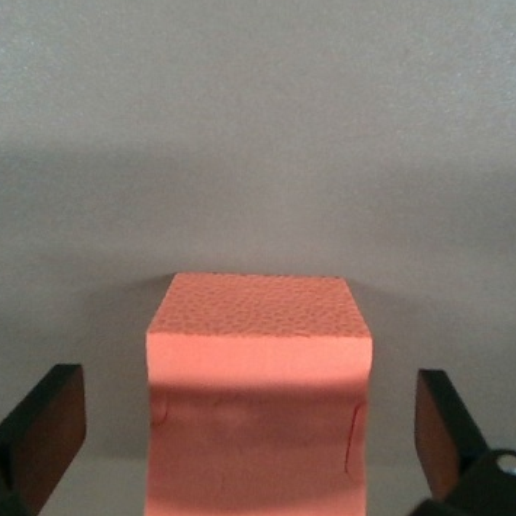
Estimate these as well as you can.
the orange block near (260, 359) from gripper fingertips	0.03 meters
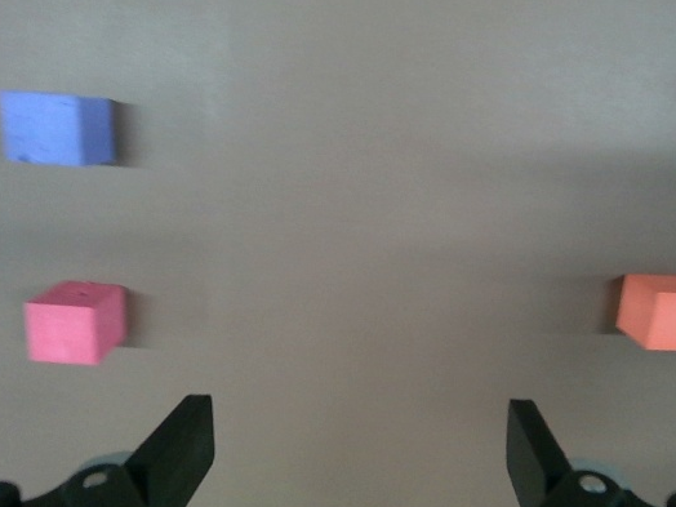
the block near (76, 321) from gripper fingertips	0.41 meters
